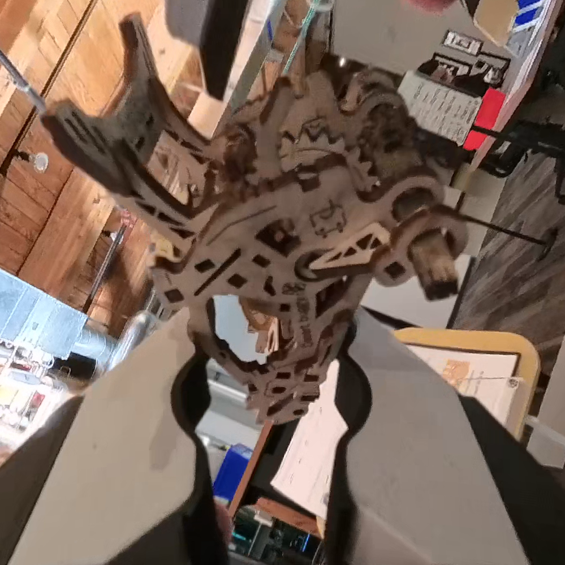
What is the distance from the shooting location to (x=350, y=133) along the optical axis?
0.309 ft

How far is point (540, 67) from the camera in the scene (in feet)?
7.828

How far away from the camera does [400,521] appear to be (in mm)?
64

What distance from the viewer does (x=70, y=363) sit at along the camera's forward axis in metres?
3.688

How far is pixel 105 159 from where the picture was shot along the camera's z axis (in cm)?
8.7

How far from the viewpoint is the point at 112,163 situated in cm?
8.8

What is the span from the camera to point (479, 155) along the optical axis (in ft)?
9.493

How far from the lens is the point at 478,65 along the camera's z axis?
3762 millimetres

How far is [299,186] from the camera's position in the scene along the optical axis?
0.086 meters
